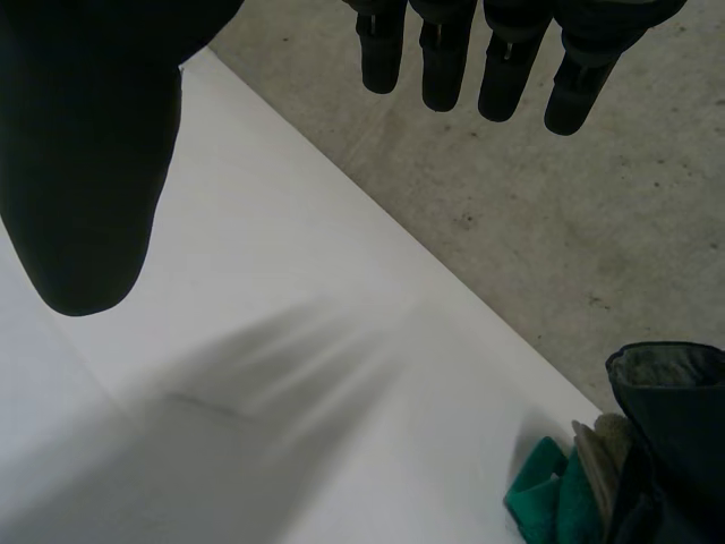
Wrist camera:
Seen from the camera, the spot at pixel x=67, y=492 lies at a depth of 15.4 cm.
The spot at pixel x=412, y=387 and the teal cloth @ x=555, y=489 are 12.0 cm apart.
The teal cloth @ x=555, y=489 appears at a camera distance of 31.1 cm.
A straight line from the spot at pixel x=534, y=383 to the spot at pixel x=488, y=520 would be 27.6 cm long.
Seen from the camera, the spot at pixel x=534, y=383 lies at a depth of 52.6 cm.
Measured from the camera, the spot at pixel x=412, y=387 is 34.5 cm away.
